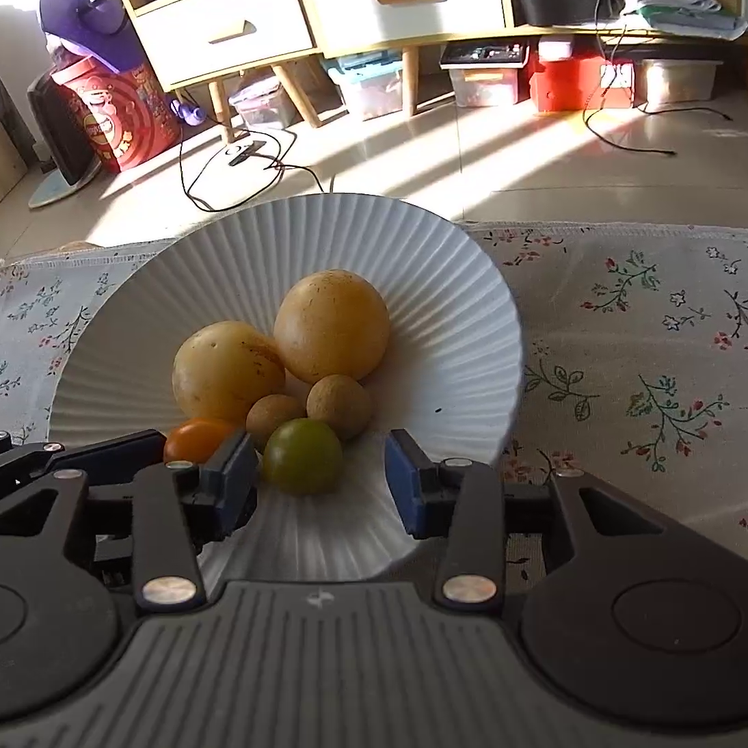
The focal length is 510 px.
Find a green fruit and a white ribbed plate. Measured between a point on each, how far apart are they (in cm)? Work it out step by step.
Green fruit: at (303, 456), depth ≈ 17.0 cm
White ribbed plate: at (446, 284), depth ≈ 21.4 cm
Difference across the image ≈ 8.7 cm
Depth difference = 21.4 - 17.0 = 4.4 cm
Total distance = √(difference across the image² + depth difference²) = √(8.7² + 4.4²) = 9.7 cm
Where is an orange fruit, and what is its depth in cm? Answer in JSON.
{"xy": [196, 439], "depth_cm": 17.9}
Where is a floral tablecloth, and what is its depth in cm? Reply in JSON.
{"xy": [698, 352], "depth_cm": 18.5}
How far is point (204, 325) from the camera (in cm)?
26.0
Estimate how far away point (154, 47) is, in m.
0.966
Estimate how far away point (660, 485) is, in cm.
15.6
